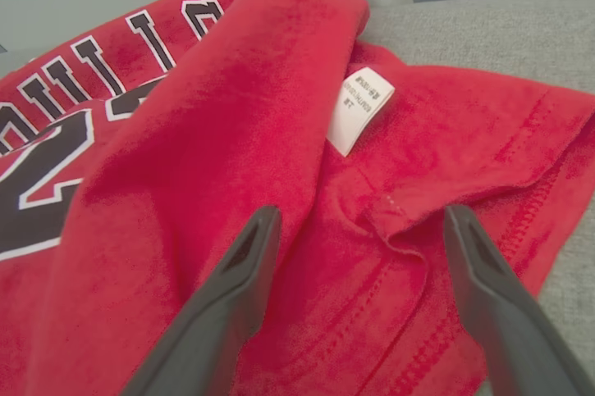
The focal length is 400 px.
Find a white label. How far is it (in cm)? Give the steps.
Pixel: (362, 107)
Edge pixels: (329, 140), (378, 74)
Apparent size = √((378 - 329)² + (140 - 74)²) = 82 px
Real size ≈ 3.0 cm
Distance = focal length · real size / apparent size = 400 · 3.0 / 82 = 14.6 cm
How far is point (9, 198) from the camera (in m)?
0.149
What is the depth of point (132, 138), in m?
0.122
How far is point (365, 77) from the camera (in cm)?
14.9
